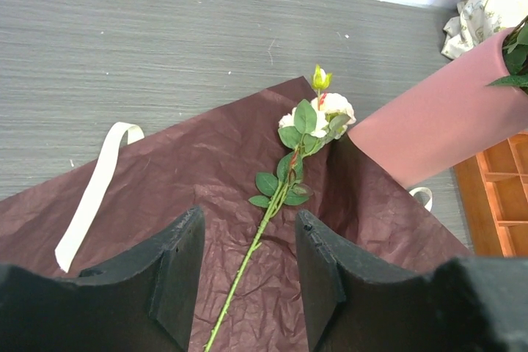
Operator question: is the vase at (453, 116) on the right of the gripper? yes
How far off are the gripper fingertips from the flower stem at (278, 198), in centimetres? Roughly 30.5 cm.
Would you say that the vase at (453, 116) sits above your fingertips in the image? Yes.
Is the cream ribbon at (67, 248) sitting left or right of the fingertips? That's left.
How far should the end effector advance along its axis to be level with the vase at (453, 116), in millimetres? It's 164 mm.
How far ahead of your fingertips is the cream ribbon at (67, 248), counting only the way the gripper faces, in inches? Approx. 3.7 in.
